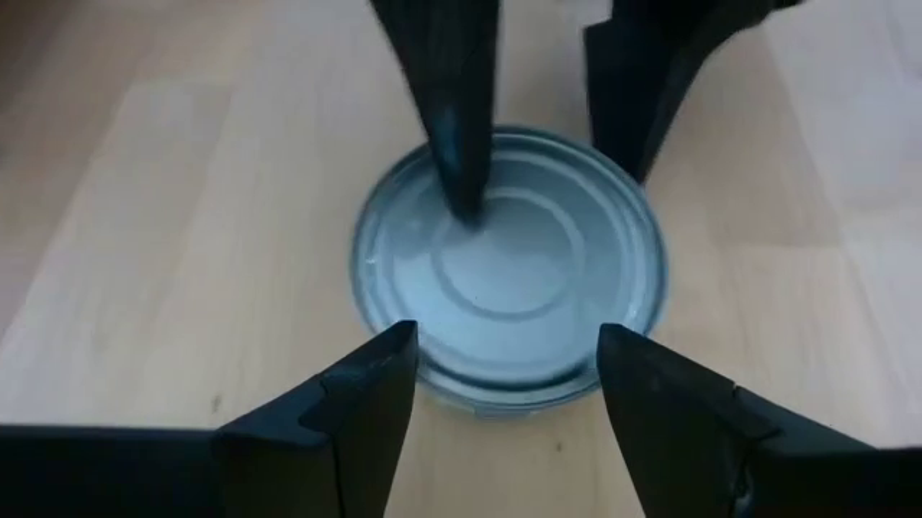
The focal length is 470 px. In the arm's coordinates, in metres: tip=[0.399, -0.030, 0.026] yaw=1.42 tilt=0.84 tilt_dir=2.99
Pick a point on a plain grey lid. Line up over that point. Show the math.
Plain grey lid: pixel (512, 274)
Spot straight below the gripper: (506, 353)
Offset right in the image ≈ 0.003 m
Offset up in the image ≈ 0.022 m
Image right, in the arm's axes = (cos(yaw), sin(yaw)) = (cos(1.42), sin(1.42)) = (0.150, 0.989)
Image up, in the arm's axes = (-sin(yaw), cos(yaw)) = (-0.989, 0.150)
Move = offset right × image right + offset up × image up = 0.003 × (0.150, 0.989) + 0.022 × (-0.989, 0.150) = (-0.021, 0.006) m
New position = tip + move = (0.399, -0.030) + (-0.021, 0.006) = (0.378, -0.024) m
Distance to move = √((-0.021)² + 0.006²) = 0.022 m
Lined up before the move (within 0.02 m)? 0.022 ≥ 0.02, so no
